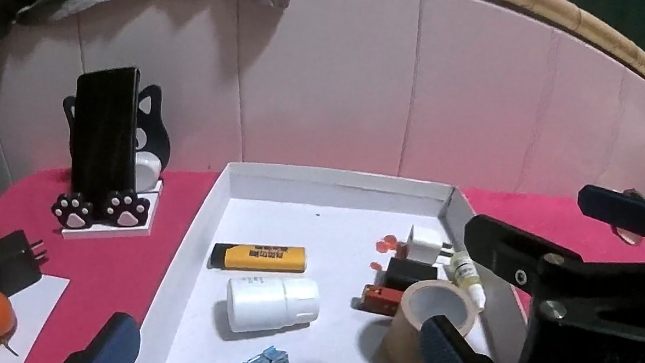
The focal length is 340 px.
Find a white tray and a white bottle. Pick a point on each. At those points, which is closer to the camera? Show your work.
White tray: at (184, 263), depth ≈ 24.2 cm
White bottle: at (269, 310), depth ≈ 20.9 cm
Comparison: 20.9 < 24.2
Answer: white bottle
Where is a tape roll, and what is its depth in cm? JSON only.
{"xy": [405, 345], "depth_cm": 18.9}
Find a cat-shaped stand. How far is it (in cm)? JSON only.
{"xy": [156, 127], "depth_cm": 33.7}
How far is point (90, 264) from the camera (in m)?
0.272
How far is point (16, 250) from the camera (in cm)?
22.7
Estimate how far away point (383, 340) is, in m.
0.218
